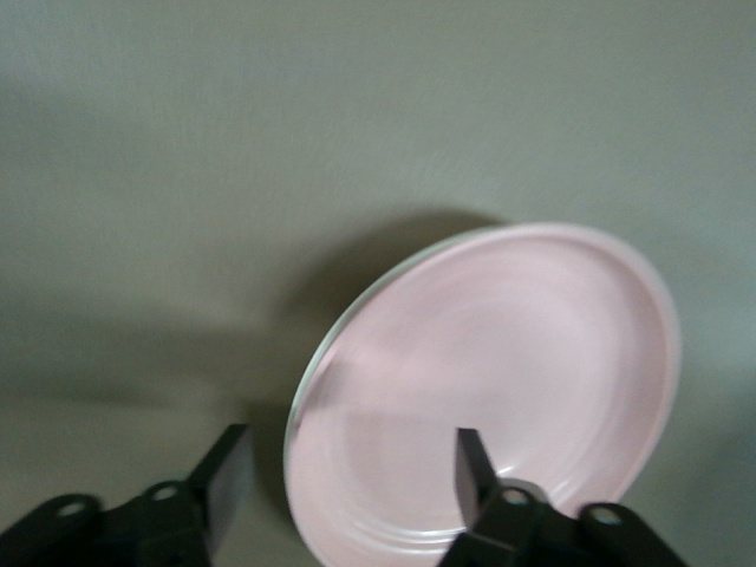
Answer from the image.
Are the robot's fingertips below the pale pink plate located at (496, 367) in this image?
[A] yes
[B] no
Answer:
A
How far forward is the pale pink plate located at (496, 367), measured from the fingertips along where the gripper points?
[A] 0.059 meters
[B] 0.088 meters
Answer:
A
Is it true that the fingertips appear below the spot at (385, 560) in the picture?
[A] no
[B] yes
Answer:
A
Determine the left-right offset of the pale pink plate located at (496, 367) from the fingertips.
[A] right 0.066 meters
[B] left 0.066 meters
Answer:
A
